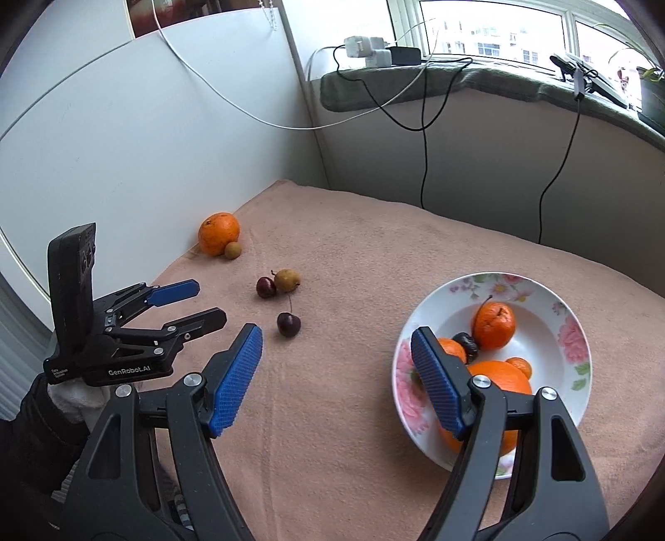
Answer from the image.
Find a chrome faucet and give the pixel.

not in frame

Can you measure pixel 198,177 to pixel 265,325 (cm)? Digits only.

28.3

Is a dark cherry visible? Reply YES or NO.

YES

From the camera's point of view, which is nearer: pixel 503,226 or pixel 384,254?

pixel 384,254

